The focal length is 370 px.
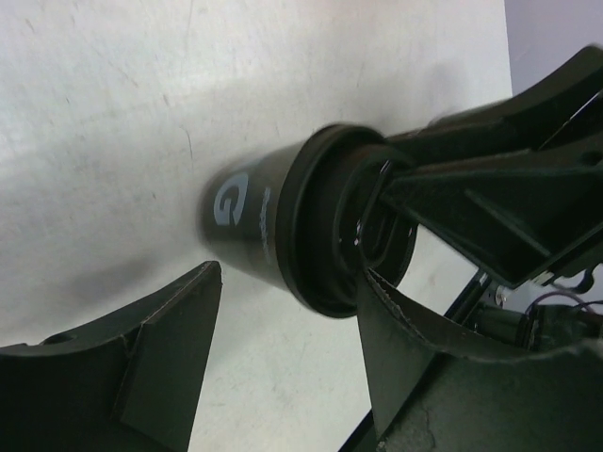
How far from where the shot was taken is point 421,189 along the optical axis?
16.1cm

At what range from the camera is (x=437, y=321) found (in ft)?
0.291

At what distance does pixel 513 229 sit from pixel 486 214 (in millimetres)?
14

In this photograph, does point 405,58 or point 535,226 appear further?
point 405,58

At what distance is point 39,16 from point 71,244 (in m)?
0.102

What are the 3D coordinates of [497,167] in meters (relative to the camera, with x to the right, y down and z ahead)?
(0.082, -0.026, 0.153)

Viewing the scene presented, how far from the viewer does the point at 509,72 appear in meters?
0.567

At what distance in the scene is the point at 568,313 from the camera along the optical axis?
0.419m

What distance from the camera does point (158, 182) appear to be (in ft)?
0.668

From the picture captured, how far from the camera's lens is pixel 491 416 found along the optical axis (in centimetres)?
5.0

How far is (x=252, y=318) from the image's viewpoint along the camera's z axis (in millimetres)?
254

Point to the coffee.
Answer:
(269, 221)

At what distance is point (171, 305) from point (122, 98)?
0.138 m

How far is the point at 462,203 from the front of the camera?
163 millimetres

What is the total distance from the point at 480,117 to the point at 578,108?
45 millimetres

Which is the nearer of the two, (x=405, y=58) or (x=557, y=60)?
(x=405, y=58)

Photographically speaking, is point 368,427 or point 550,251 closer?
point 550,251

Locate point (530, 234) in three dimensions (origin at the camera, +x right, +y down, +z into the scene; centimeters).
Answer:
(10.3, 0.2, 16.3)
